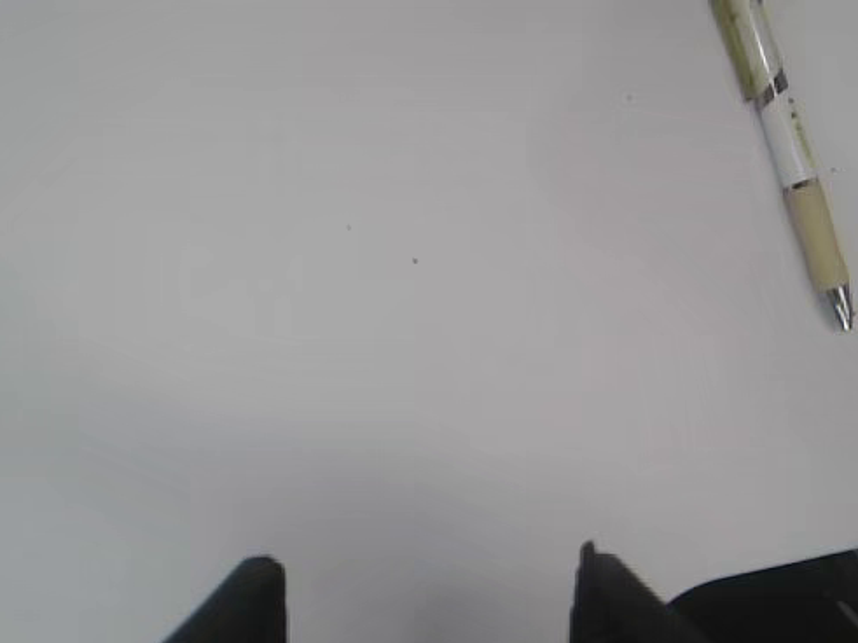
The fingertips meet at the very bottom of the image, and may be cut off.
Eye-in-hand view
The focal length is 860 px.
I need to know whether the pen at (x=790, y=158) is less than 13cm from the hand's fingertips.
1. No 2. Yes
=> 1. No
